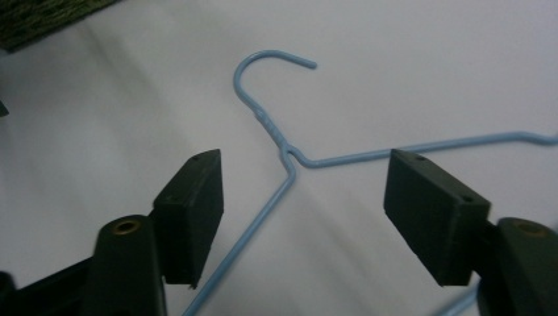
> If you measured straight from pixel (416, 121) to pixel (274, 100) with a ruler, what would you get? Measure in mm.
About 94 mm
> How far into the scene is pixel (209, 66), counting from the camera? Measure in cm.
About 22.1 cm
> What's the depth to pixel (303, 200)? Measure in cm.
About 16.9 cm
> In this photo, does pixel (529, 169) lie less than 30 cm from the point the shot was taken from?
Yes
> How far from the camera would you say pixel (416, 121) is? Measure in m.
About 0.182 m
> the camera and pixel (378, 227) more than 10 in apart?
No
